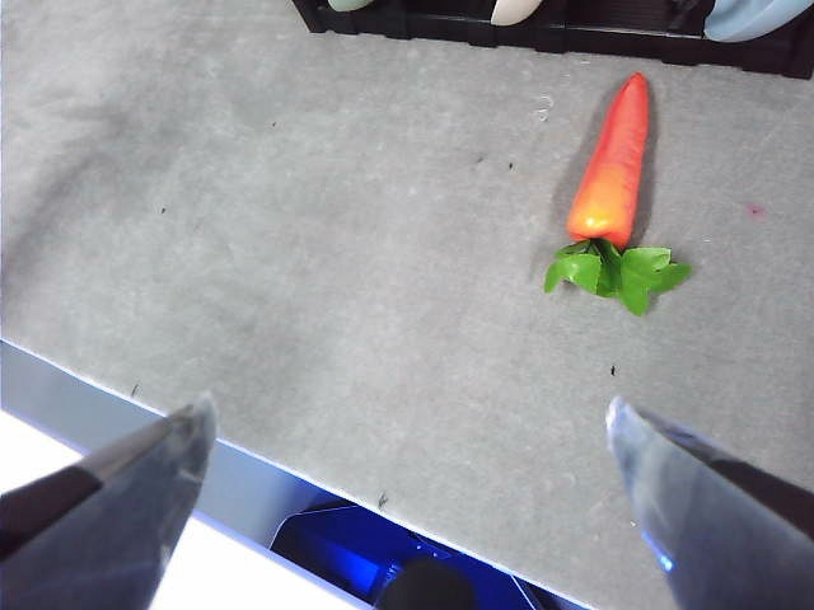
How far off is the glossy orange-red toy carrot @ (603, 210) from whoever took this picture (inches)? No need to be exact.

That's 14 in.

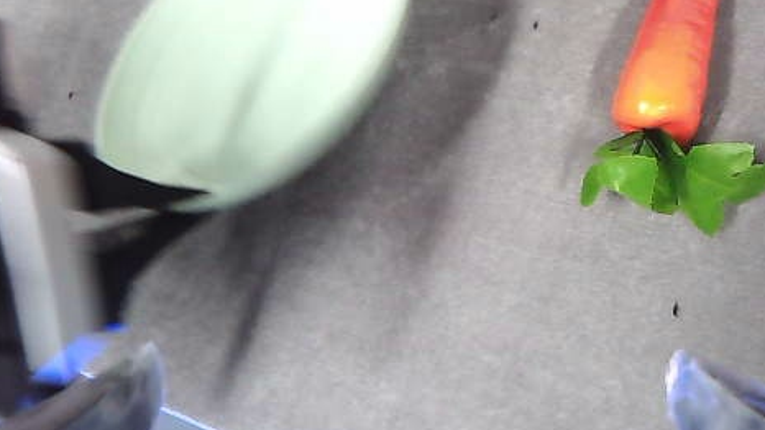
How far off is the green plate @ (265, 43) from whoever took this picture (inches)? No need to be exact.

That's 16 in.

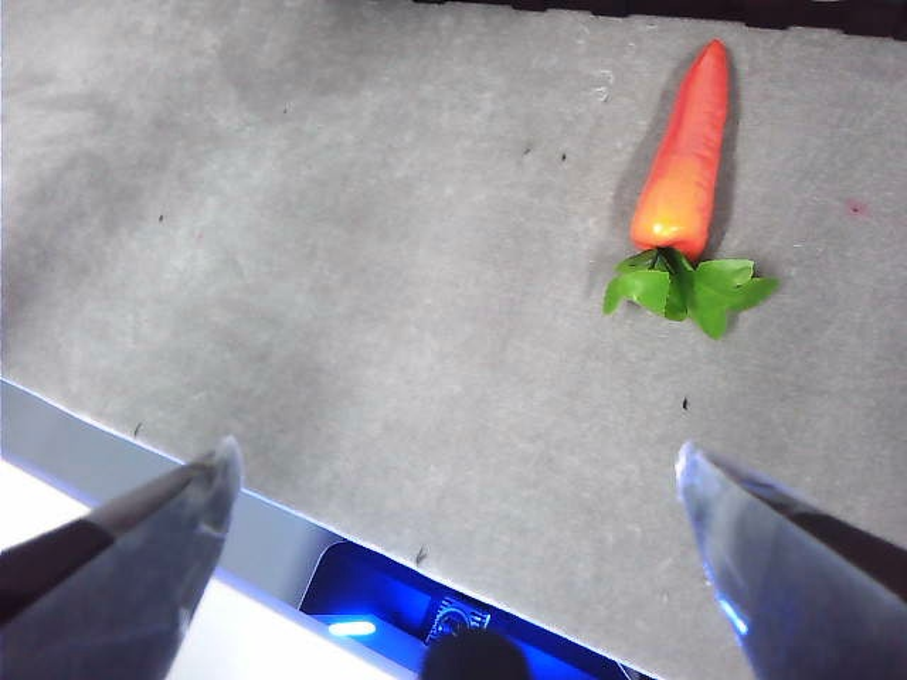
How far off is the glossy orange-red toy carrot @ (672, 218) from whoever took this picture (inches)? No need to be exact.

That's 13 in.

